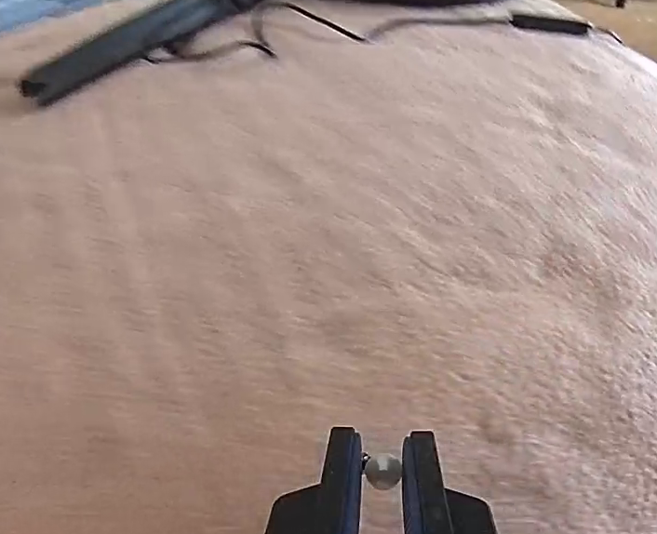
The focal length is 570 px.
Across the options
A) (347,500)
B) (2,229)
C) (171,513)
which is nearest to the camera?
(347,500)

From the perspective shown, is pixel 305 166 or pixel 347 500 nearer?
pixel 347 500

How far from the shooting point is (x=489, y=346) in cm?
19.2

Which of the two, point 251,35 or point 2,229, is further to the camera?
point 251,35

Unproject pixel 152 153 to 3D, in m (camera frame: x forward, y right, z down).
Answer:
(0.270, -0.087, -0.056)

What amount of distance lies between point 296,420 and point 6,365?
108 millimetres

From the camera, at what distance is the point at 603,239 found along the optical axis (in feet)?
0.769

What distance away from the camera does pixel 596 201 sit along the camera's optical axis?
25.3 cm

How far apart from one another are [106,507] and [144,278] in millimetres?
91

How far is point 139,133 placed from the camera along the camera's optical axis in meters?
0.283

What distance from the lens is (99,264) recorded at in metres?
0.217

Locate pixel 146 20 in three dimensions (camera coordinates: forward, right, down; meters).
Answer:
(0.347, -0.124, -0.166)

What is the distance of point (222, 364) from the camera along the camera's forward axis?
0.186m

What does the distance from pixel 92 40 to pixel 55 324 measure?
8.64 inches

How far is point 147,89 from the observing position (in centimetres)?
31.7

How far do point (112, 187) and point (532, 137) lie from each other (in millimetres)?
215

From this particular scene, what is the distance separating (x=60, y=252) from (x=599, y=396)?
215 millimetres

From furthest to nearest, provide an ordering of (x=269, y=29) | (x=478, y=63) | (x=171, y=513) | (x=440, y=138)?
1. (x=269, y=29)
2. (x=478, y=63)
3. (x=440, y=138)
4. (x=171, y=513)

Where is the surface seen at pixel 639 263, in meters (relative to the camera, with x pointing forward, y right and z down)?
(0.225, 0.135, -0.003)

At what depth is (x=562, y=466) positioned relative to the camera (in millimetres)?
160

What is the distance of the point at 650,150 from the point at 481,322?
18.2cm

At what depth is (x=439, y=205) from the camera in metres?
0.245

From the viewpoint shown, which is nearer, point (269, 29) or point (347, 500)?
point (347, 500)
